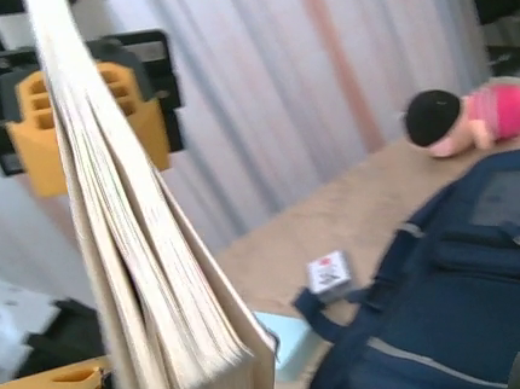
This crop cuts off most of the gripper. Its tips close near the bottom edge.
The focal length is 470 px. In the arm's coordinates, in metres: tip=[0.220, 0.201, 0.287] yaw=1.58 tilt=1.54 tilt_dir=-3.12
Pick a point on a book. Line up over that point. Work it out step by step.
Book: at (148, 267)
Spot straight below the gripper: below the image
Offset right in the image ≈ -0.012 m
Offset up in the image ≈ -0.009 m, ignoring height (the point only appears above the landing spot because of the viewpoint)
Image right, in the arm's axes = (cos(yaw), sin(yaw)) = (cos(1.58), sin(1.58)) = (-0.009, 1.000)
Image up, in the arm's axes = (-sin(yaw), cos(yaw)) = (-1.000, -0.009)
Move = offset right × image right + offset up × image up = -0.012 × (-0.009, 1.000) + (-0.009) × (-1.000, -0.009) = (0.009, -0.012) m
Target = tip + move = (0.220, 0.201) + (0.009, -0.012) = (0.229, 0.189) m
Distance to move = √(0.009² + (-0.012)²) = 0.015 m
Lined up before moving (within 0.02 m)? 0.015 < 0.02, so yes
